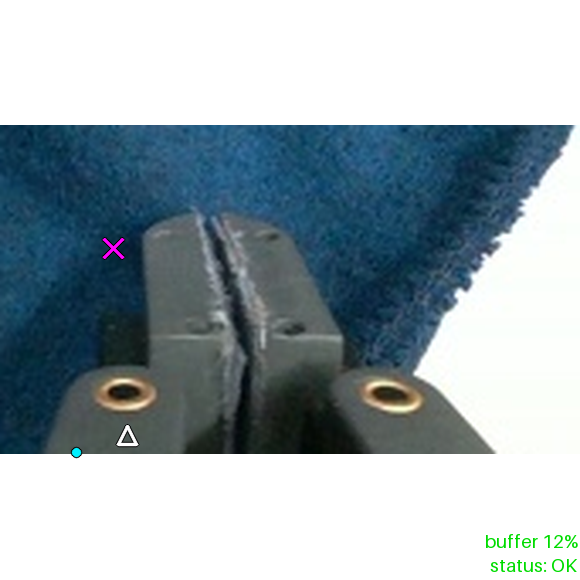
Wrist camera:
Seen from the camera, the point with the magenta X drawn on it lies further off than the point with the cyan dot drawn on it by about 4.3 centimeters.
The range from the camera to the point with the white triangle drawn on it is 6.5 centimeters.
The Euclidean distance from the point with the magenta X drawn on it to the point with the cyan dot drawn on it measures 4.8 centimeters.
